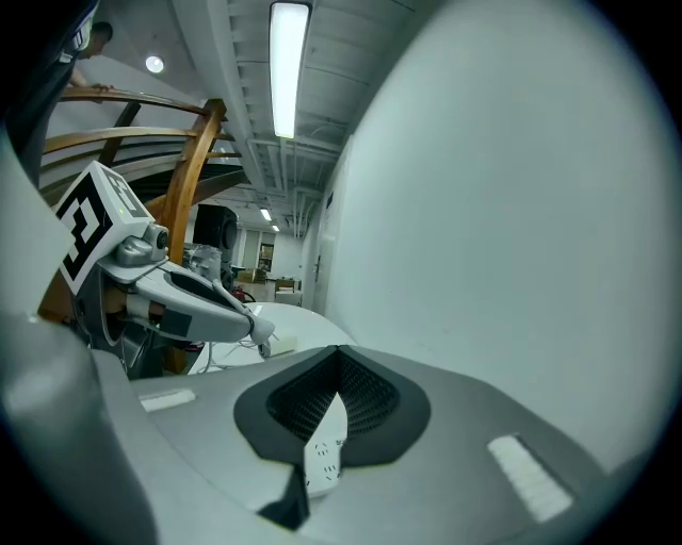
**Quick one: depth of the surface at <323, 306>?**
51.4 inches.

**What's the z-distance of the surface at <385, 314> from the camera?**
18.0 inches.

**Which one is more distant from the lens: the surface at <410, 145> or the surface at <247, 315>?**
The surface at <410, 145>.

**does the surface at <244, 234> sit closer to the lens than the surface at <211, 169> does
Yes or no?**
No.

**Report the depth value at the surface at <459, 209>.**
9.8 inches.

